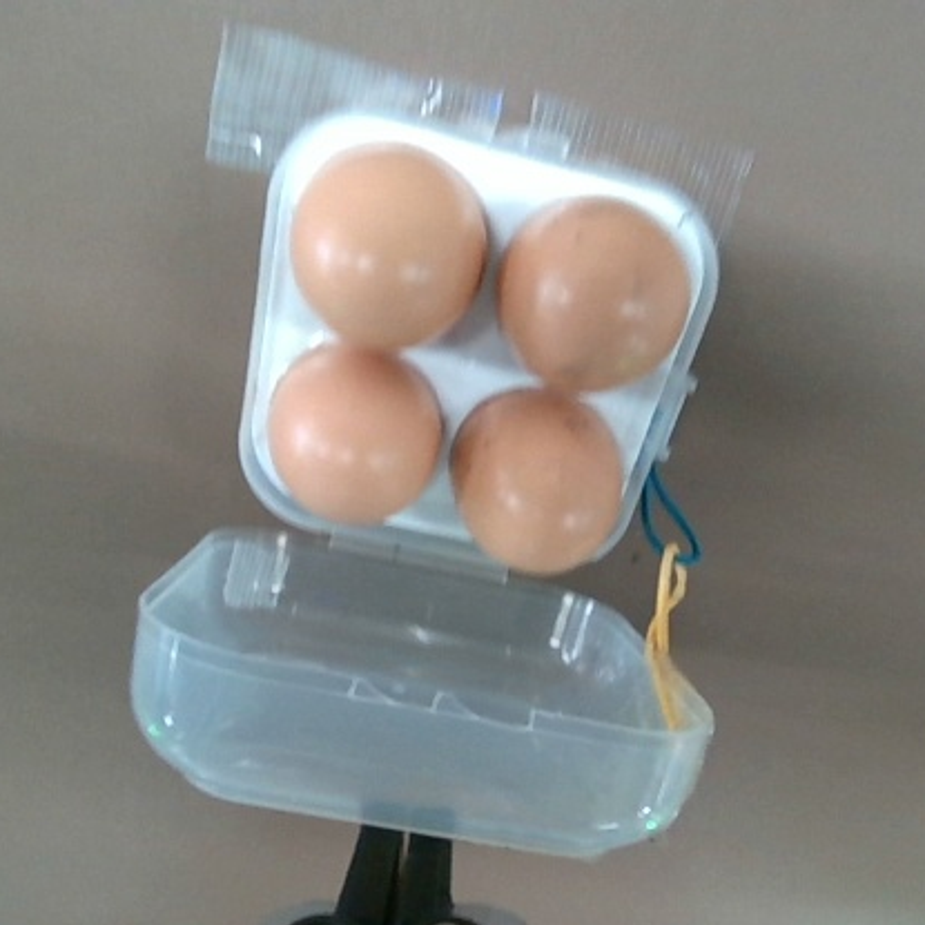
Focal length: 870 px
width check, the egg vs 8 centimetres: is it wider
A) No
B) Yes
A
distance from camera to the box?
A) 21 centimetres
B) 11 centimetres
A
